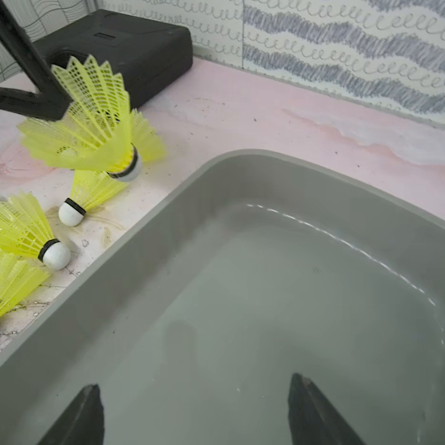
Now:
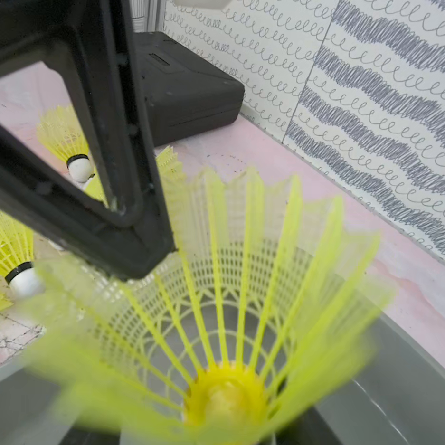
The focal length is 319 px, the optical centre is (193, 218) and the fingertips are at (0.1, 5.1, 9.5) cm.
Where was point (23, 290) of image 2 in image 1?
[54, 261]
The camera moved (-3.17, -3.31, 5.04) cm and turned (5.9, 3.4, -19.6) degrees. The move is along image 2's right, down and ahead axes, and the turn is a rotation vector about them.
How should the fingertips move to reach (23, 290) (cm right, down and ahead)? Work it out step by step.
In image 1: (54, 261)
Lens distortion: small
Without the rotation = (54, 261) rotated by (-5.9, -3.4, 19.6) degrees = (17, 241)
Disparity in y = 241 − 290 = -49 px
Pixels from centre = 241 − 218 = 23 px
Depth = (focal length × move down − pixels from centre × move ahead) / disparity = (319 × (-3.31) − 23 × 5.04) / (-49) = (-1055.89 − 115.92) / (-49) = -1171.81 / (-49) = 23.9 cm
Right of the camera ≈ -12.8 cm
Down from the camera ≈ 5.1 cm
Offset = (right, down, depth) − fingertips = (-12.8, 5.1, 23.9) − (0.1, 5.1, 9.5) = (-12.9, 0.0, 14.4) cm
If I closed now, would that point be between the fingertips? no
